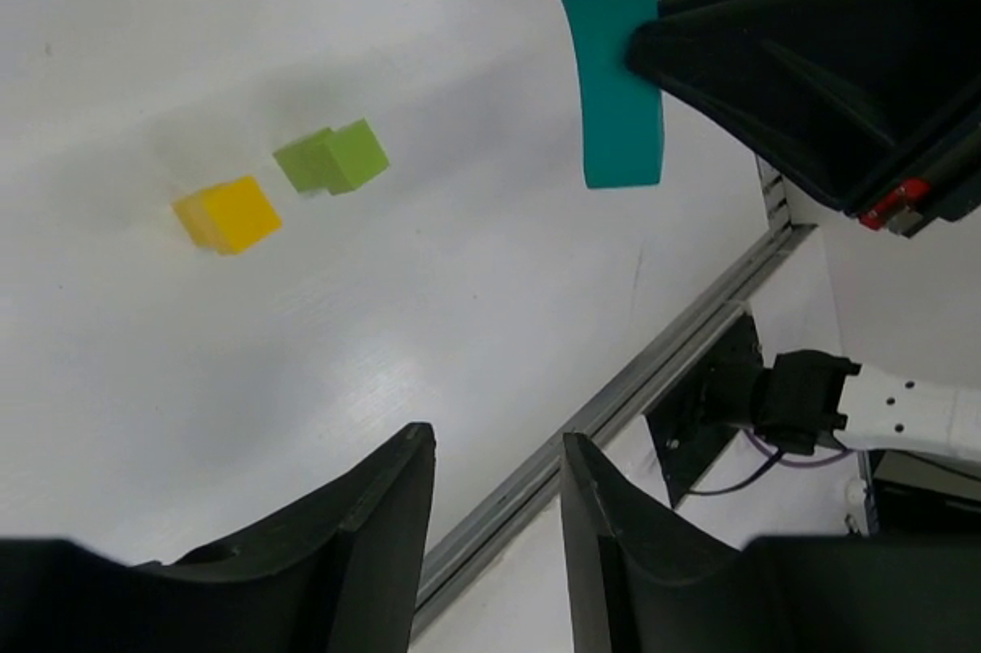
How far do I need to slide sideways to line up with the lime-green block at pixel 297,161? No need to be exact.
Answer:
Left by 11 cm
Is the yellow block at pixel 229,217 on the gripper's right or left side?
Answer:
Left
how far ahead along the gripper direction is the lime-green block at pixel 297,161
No need to be exact.
Answer:
21 cm
What is the forward (approach-axis) distance from the jaw tips to the yellow block at pixel 229,217? No need to be exact.
Answer:
14 cm
